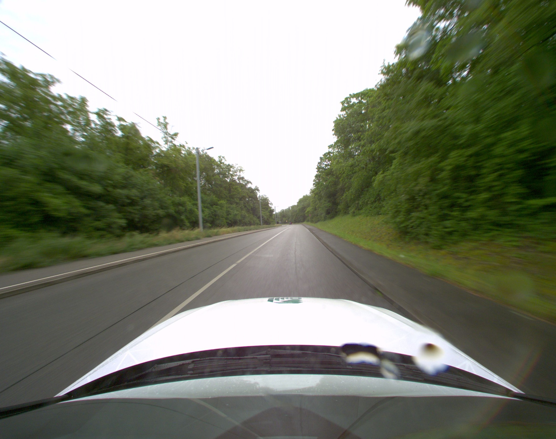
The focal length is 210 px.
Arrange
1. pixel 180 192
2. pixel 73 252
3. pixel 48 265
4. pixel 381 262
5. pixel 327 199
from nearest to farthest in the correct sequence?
pixel 381 262, pixel 48 265, pixel 73 252, pixel 180 192, pixel 327 199

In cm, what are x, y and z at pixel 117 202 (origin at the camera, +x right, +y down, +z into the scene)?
(-1150, -108, 1459)

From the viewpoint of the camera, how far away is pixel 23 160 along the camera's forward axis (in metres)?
10.1

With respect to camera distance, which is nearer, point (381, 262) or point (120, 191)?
point (381, 262)

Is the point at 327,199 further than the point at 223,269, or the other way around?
the point at 327,199

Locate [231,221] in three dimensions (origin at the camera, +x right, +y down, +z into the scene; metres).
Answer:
(-9.53, 0.59, 39.55)

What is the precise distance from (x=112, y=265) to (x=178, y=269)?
2.51 metres

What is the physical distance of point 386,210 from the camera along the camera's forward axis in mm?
14412

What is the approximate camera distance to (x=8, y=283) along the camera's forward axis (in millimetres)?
4985

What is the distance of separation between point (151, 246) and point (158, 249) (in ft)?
5.42

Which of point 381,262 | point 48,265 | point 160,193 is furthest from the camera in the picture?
point 160,193

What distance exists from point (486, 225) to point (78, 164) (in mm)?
19107

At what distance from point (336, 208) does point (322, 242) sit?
34124 millimetres

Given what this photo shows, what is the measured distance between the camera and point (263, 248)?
11280 millimetres

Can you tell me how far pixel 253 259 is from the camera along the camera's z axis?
26.1 feet

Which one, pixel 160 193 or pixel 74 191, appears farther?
pixel 160 193

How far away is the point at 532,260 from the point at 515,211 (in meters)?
2.25

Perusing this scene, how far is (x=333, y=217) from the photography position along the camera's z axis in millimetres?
45417

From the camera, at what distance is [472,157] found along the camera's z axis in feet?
23.2

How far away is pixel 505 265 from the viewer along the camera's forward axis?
17.0 feet

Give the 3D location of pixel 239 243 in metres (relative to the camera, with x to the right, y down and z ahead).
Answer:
(-2.79, 1.66, 13.75)

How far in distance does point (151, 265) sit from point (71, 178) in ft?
24.5

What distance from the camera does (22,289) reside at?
4.55m
